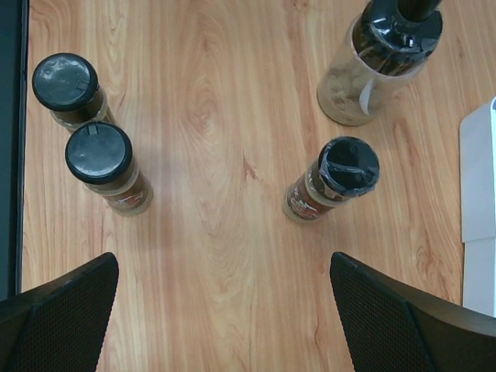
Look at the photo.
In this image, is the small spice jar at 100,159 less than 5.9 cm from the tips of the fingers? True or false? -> false
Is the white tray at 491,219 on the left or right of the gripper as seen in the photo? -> I'm going with right.
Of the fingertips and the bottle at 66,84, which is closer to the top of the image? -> The bottle at 66,84 is closer to the top edge than the fingertips.
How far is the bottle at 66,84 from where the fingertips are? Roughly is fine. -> Around 16 cm to the bottle at 66,84.
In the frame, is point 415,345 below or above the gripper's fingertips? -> Point 415,345 appears below the gripper's fingertips in the frame.
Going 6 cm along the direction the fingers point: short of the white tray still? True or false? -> true
